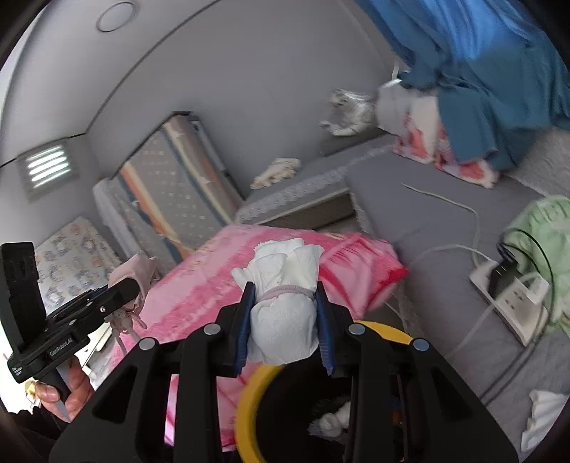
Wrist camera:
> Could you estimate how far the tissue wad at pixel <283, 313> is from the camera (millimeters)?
About 93 mm.
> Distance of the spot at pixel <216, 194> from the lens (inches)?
About 85.0 in.
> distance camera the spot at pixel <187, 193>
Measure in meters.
About 2.194 m.
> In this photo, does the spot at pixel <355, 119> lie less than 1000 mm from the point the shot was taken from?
No.
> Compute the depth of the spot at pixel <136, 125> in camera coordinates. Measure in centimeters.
About 232.3 cm.
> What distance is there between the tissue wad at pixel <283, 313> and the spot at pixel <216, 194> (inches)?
About 87.5 in.
